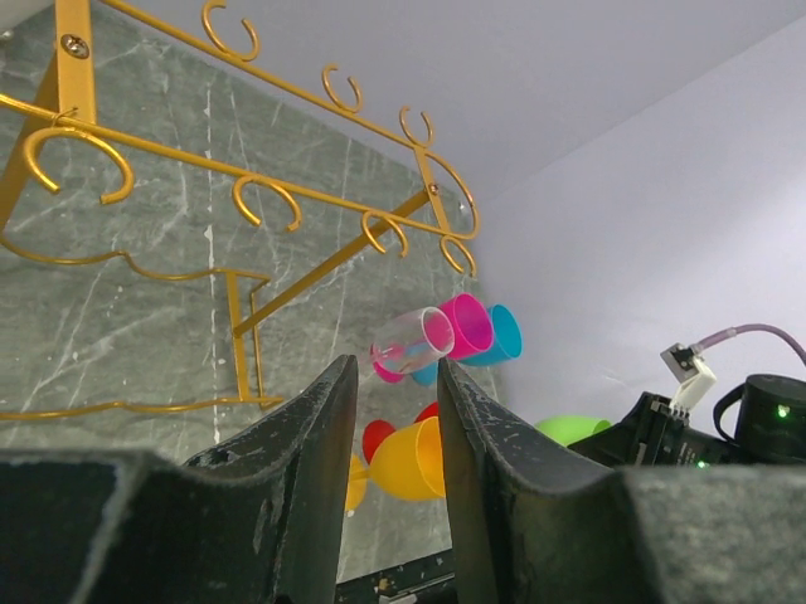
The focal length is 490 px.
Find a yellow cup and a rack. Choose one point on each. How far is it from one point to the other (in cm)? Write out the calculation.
Yellow cup: pixel (407, 462), depth ≈ 50.1 cm
Rack: pixel (63, 112), depth ≈ 17.9 cm
Difference across the image ≈ 26.5 cm
Depth difference = 50.1 − 17.9 = 32.2 cm
Total distance = √(difference across the image² + depth difference²) = √(26.5² + 32.2²) = 41.7 cm
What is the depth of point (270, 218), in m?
0.688
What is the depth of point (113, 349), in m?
0.477
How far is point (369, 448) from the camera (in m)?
0.663
